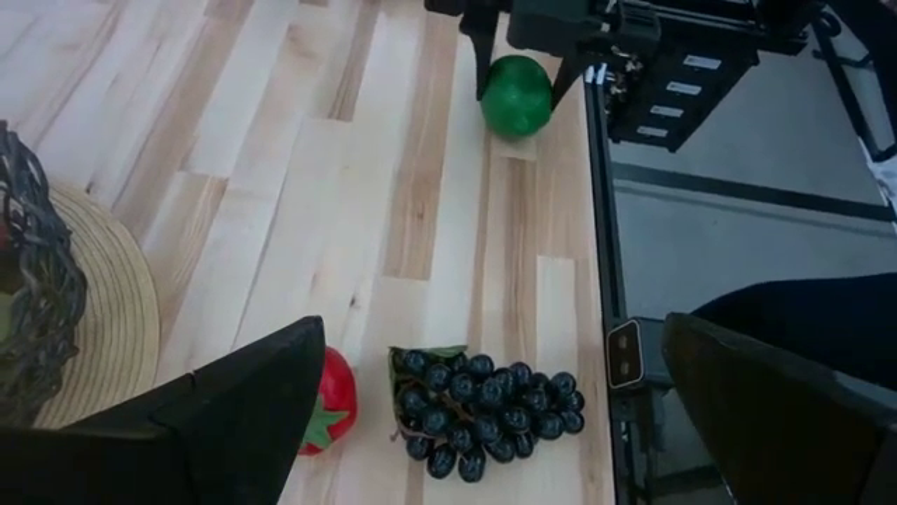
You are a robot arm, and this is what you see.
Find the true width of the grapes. 0.064 metres
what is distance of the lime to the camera 0.401 metres
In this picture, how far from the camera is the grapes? 0.274 metres
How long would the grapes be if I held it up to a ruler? 0.122 metres
